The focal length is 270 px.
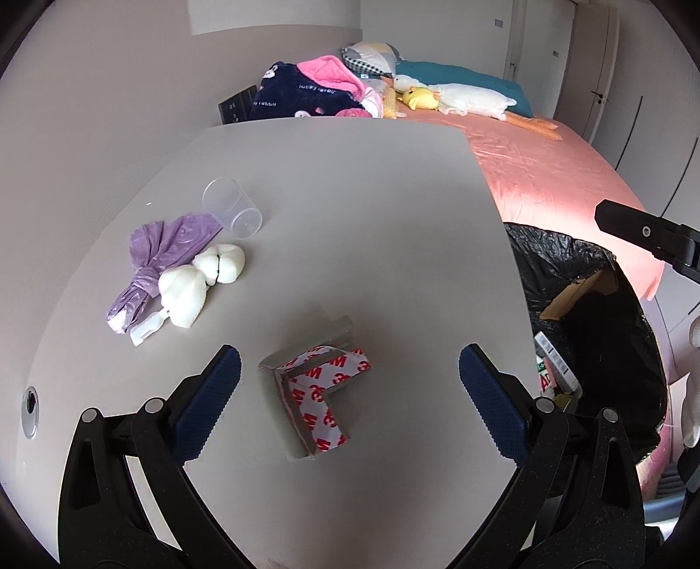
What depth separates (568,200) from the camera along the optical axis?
767mm

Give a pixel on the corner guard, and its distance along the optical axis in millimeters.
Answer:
(313, 393), 132 millimeters

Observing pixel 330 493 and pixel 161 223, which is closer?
pixel 330 493

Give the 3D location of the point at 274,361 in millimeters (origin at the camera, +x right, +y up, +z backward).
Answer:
(-39, -41, -126)

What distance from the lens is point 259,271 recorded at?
0.662 ft

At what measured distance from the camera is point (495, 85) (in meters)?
1.30

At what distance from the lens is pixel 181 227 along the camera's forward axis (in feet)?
0.76

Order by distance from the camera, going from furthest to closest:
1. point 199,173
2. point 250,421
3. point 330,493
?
point 199,173 > point 250,421 > point 330,493

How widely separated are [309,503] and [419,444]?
0.229 feet

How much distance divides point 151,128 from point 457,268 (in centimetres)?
47.8

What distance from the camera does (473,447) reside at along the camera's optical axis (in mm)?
122

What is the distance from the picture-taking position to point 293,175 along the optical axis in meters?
0.29

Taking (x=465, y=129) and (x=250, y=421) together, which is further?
(x=465, y=129)

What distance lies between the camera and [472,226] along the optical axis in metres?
0.23

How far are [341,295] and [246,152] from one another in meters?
0.29

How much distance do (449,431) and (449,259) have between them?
0.13 meters

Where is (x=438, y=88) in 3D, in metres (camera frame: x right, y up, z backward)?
(0.510, 1.129, -1.243)

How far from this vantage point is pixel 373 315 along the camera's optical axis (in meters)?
0.18
